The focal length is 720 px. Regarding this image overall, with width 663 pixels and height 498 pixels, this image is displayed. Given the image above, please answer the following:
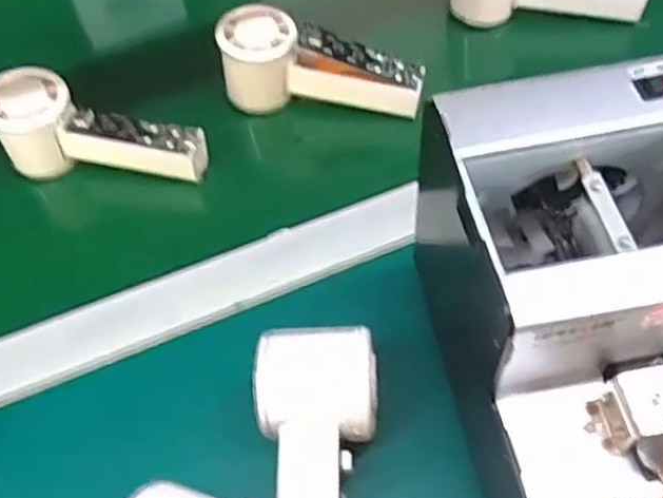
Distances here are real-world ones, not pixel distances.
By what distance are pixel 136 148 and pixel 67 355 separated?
0.503 feet

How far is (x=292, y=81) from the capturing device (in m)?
0.53

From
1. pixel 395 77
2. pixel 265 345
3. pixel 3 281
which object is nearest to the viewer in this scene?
pixel 265 345

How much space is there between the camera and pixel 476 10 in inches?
23.58

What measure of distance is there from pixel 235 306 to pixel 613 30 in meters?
0.39

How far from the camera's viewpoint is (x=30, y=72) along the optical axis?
50.8cm

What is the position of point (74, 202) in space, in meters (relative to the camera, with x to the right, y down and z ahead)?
(-0.196, -0.036, 0.550)

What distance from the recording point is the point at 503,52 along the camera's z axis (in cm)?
62.2

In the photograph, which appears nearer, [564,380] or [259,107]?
[564,380]

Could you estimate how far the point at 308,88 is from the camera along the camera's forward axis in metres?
0.53

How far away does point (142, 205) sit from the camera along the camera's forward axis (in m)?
0.54

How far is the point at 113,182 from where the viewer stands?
534mm

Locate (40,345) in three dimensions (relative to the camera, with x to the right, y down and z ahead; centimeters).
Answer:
(-17.4, 5.8, 43.3)

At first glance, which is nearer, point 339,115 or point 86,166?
point 86,166

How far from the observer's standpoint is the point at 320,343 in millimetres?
369

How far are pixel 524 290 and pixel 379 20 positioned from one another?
73.9 centimetres

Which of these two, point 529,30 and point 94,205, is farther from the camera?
point 529,30

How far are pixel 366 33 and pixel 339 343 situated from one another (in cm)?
70.7

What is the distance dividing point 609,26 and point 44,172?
0.46 meters

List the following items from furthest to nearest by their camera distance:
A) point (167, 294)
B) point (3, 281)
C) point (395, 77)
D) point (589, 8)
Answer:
1. point (3, 281)
2. point (589, 8)
3. point (395, 77)
4. point (167, 294)

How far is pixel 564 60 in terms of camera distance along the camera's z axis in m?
0.62

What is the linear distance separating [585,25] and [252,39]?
281mm

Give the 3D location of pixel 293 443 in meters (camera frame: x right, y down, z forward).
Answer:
(-0.019, 0.096, 0.357)
